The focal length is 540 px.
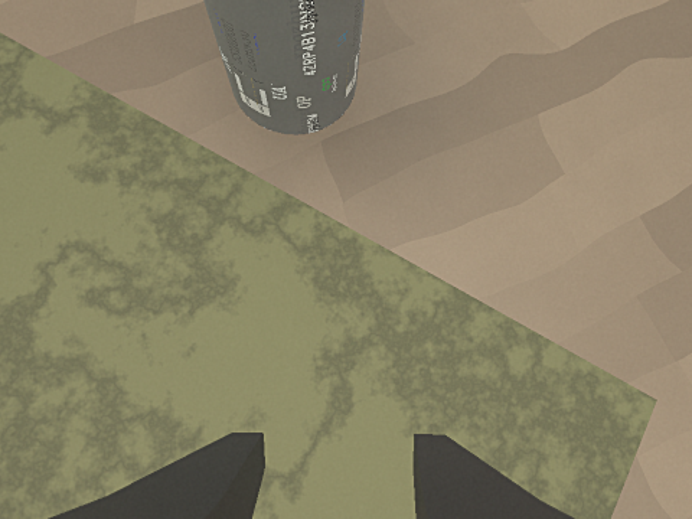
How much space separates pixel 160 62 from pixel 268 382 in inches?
6.96

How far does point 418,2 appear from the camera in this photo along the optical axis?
1.012 feet

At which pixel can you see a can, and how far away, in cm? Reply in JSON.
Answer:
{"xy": [290, 59], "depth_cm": 21.7}

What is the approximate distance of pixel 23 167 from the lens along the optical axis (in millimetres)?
277

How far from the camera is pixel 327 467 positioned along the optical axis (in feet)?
0.819

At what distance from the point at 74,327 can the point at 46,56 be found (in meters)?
0.143

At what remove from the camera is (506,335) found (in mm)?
266

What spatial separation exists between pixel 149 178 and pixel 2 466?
5.67 inches

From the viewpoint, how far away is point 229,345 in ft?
0.856

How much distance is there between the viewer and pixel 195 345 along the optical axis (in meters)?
0.260

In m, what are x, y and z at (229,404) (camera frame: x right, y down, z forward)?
(-0.053, 0.067, 0.255)

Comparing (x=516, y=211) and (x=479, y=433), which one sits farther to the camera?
(x=516, y=211)

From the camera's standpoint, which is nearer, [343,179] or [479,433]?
[479,433]

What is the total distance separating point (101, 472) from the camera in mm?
247

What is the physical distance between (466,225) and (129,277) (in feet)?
0.553

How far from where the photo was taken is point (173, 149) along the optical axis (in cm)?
28.2

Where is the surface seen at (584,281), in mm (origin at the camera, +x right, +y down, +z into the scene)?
(124, 12, 274)
